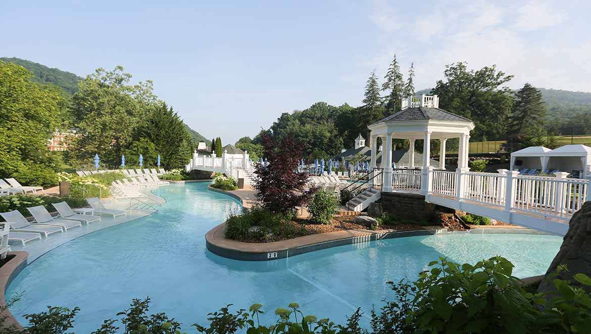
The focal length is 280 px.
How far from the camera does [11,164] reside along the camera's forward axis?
1529 centimetres

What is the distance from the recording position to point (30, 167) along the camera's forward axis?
16.5 m

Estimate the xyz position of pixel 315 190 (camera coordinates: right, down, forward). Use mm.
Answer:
(660, 741, 9125)

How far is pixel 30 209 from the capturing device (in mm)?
8758

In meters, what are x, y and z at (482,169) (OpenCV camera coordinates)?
(15.66, 0.19, 23.75)

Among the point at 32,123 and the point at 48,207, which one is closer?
the point at 48,207

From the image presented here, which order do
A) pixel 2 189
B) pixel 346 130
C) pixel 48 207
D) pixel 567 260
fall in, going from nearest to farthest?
pixel 567 260 < pixel 48 207 < pixel 2 189 < pixel 346 130

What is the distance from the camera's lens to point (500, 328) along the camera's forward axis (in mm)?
1438

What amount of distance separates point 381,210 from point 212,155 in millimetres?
21380

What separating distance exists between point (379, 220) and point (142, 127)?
3089 centimetres

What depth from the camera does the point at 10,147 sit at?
1485cm

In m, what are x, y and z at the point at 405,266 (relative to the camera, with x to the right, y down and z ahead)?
(2.72, 2.47, 7.00)

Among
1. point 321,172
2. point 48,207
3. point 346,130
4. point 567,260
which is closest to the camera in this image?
point 567,260

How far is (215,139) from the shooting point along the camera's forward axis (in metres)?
39.2

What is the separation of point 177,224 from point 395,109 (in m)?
46.5

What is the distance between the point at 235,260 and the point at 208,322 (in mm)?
2488

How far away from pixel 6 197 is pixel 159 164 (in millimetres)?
21115

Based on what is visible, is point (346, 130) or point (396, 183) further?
point (346, 130)

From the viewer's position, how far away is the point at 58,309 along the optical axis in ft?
7.90

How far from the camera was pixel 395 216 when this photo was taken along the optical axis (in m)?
10.5

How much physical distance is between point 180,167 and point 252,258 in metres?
28.8

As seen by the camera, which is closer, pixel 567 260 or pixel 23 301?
pixel 567 260

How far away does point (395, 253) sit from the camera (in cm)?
792
